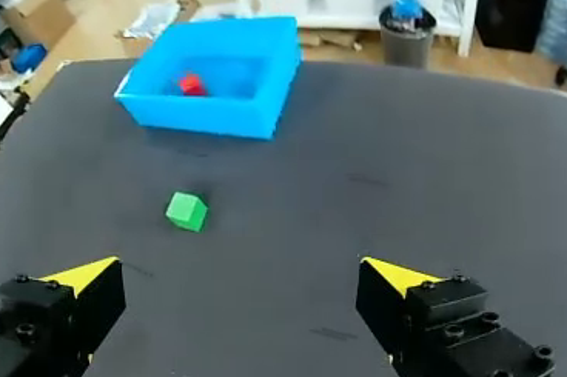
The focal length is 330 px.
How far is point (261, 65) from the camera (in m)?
0.475
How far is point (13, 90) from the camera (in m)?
2.339
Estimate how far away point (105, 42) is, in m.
2.413
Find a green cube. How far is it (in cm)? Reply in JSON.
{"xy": [184, 211], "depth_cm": 33.4}
